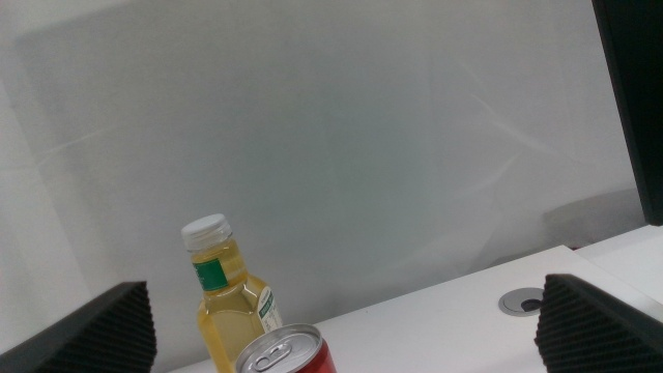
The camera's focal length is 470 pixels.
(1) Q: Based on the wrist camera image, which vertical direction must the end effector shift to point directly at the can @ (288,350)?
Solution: down
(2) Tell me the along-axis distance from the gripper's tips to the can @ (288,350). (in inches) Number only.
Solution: 4.9
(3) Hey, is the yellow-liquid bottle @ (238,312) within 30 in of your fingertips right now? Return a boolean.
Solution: True
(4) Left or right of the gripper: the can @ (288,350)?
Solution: left
